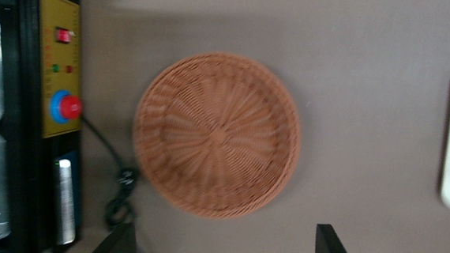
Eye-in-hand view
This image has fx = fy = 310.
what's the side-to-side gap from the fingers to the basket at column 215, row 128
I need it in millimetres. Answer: 50 mm left.
